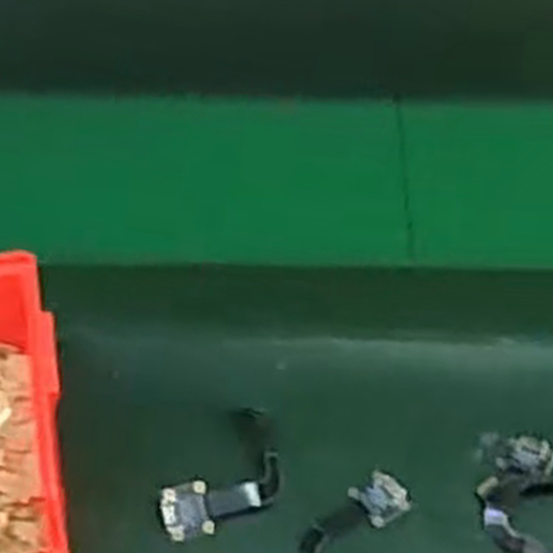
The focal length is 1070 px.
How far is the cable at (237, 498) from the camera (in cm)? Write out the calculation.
Edge pixels: (270, 422), (167, 536)
Real span: about 6.3 cm
Span in the image = sqrt((270 - 167)^2 + (536 - 422)^2) = 154 px
Distance = focal length * real span / span in the image = 1070 * 6.3 / 154 = 43.8 cm
